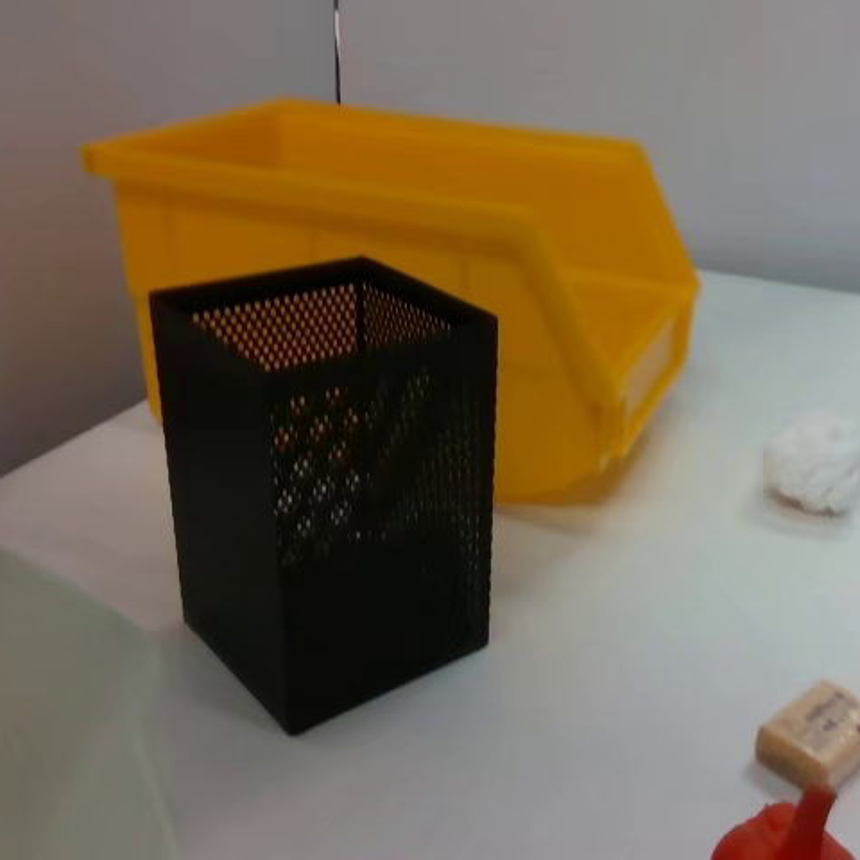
Comparing the yellow bin with the pen holder, the nearer to the camera is the pen holder.
Edge to edge, the pen holder spans ninety-six millimetres.
